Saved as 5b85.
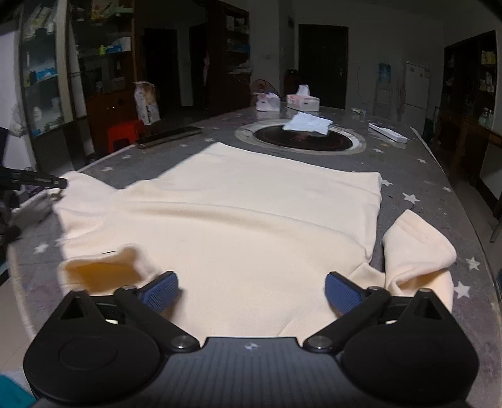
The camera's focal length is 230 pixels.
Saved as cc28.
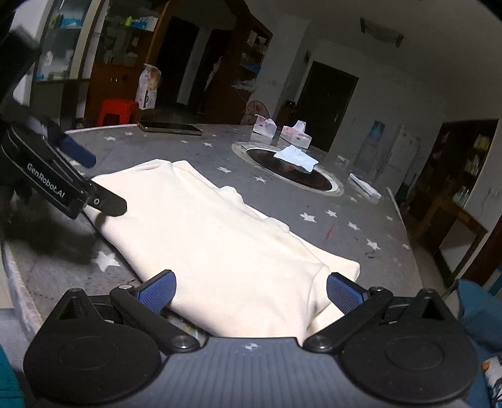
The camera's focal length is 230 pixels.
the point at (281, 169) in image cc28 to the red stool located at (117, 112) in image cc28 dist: 180.1 cm
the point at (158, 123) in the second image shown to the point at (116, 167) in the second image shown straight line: 29.8 cm
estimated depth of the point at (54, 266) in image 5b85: 17.4 cm
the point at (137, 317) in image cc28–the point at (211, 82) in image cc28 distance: 433.4 cm
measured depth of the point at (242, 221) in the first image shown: 21.5 cm
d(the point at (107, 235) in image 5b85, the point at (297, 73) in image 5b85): 485.4 cm
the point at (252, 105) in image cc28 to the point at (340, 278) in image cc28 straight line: 453.3 cm
